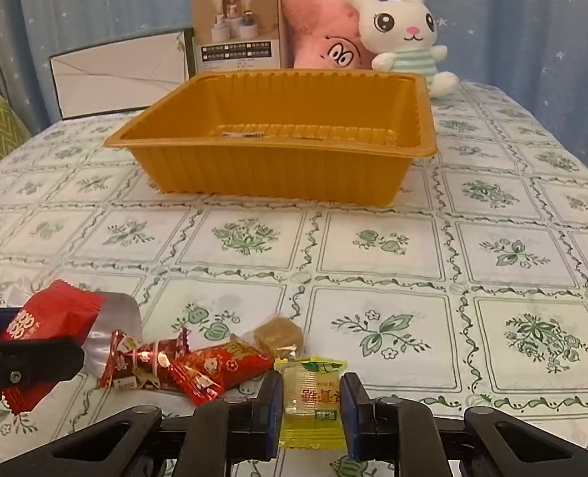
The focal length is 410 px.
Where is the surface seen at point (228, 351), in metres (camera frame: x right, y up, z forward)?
(-0.032, -0.054, 0.194)

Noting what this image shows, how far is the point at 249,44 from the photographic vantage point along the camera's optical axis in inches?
22.51

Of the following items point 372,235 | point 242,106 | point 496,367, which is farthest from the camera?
point 242,106

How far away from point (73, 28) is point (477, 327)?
1.34 meters

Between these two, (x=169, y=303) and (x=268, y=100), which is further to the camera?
(x=268, y=100)

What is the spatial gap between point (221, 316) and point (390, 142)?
0.28 metres

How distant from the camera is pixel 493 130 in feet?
1.55

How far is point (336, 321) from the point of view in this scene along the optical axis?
231 mm

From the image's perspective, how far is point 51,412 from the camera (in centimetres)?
18.4

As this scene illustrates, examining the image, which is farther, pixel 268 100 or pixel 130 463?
pixel 268 100

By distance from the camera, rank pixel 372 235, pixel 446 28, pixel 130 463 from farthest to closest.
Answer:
1. pixel 446 28
2. pixel 372 235
3. pixel 130 463

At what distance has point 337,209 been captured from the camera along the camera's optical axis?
331 mm

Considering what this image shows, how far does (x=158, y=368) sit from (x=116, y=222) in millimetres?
189

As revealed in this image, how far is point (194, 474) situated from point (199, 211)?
29.7 centimetres

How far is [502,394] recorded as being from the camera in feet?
0.58

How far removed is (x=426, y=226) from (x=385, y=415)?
233 millimetres

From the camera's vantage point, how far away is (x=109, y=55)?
22.95 inches

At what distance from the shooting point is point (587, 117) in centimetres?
67.0

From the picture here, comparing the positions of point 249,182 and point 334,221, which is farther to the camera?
point 249,182

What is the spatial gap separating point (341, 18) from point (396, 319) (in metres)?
0.49

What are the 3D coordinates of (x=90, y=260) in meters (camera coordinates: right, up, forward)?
(-0.160, -0.014, 0.299)

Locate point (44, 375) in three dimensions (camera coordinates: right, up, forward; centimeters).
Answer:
(-10.0, -5.1, 13.6)

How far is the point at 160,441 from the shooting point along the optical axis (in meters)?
0.08
